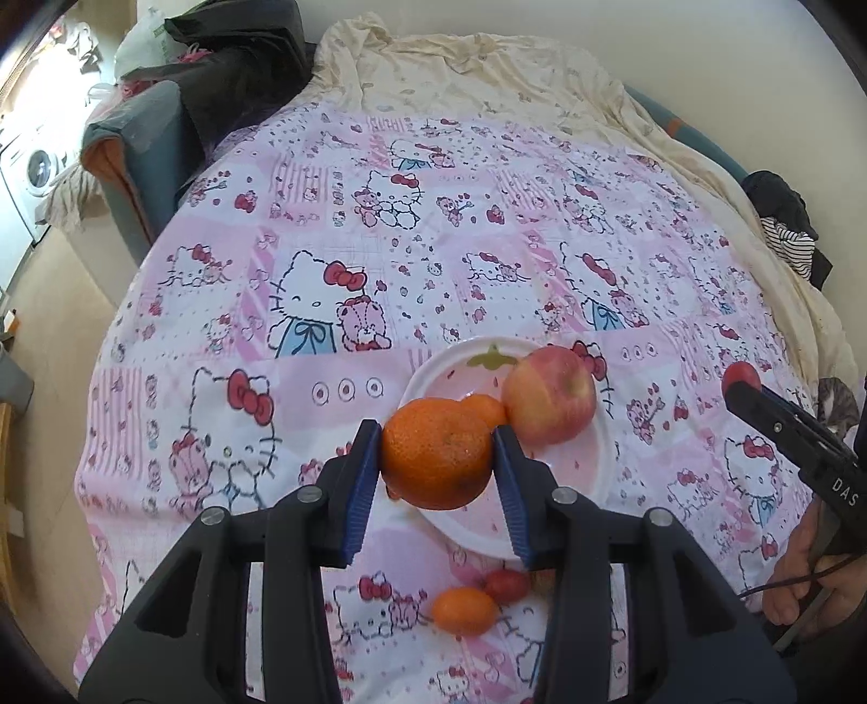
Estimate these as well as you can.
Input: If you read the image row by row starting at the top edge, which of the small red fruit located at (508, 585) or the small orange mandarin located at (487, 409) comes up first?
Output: The small orange mandarin.
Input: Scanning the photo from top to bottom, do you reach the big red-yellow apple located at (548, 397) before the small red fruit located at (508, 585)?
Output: Yes.
